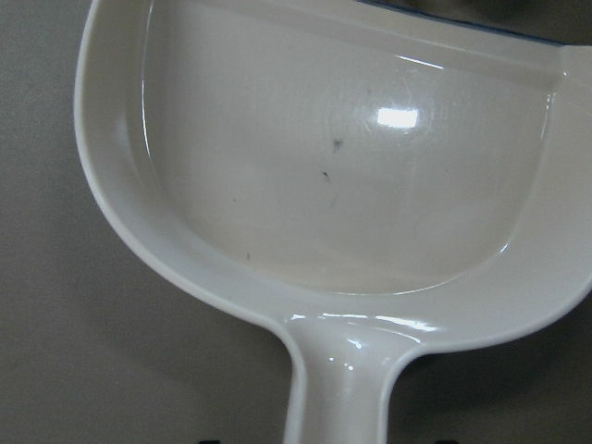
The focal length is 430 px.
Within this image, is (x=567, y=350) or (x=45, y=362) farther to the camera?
(x=567, y=350)

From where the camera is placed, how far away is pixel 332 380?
143mm

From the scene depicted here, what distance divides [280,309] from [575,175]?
15.4 centimetres

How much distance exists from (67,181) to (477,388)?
211 millimetres

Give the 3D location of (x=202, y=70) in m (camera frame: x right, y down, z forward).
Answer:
(-0.045, -0.073, 0.205)

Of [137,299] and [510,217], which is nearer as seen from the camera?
[137,299]

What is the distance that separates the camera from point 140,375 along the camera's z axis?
0.18 metres

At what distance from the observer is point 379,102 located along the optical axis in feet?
0.70

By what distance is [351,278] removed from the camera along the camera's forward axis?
20.0 cm

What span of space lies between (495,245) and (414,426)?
94 millimetres

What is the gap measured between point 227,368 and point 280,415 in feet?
0.10

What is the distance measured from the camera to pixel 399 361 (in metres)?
0.15

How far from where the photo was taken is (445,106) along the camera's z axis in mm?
219

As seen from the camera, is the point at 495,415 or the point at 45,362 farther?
the point at 495,415

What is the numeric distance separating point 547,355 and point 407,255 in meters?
0.08

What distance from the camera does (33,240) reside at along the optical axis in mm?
186

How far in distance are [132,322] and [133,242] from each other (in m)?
0.04

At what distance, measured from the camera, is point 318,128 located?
20.9 cm

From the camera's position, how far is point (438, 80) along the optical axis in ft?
0.72

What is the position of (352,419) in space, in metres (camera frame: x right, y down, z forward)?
(0.018, 0.063, 0.139)

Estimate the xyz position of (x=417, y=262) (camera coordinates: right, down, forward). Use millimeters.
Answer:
(58, 18, 206)
